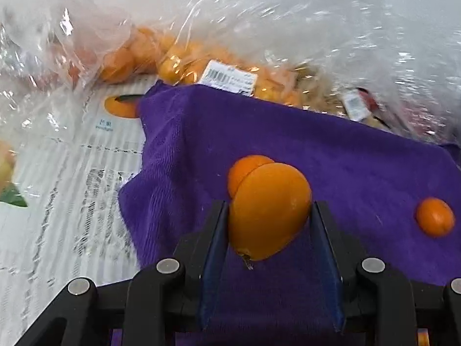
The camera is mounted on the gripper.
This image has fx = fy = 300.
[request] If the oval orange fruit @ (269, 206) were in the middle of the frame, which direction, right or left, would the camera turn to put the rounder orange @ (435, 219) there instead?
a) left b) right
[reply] b)
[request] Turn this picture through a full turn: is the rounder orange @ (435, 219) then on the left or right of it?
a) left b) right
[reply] b)
